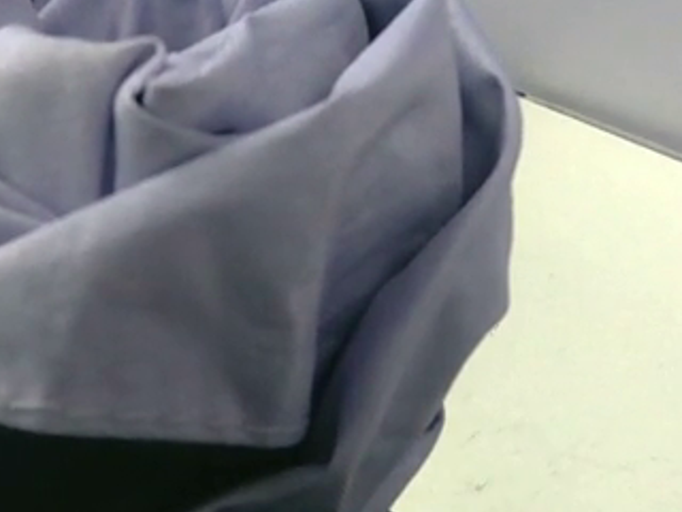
What's the camera's distance to point (374, 3)?
0.081 metres
Estimate, in the real 3D scene, the distance from point (374, 3) to point (582, 470).
0.573 metres
Depth ordering question: point (582, 470) in front of point (339, 500) relative to the camera? Return a boolean.
false
Estimate the true distance between point (205, 73) and point (529, 190).
0.760 metres
Please tell me whether point (529, 190) or point (205, 73) is farther from the camera.
point (529, 190)
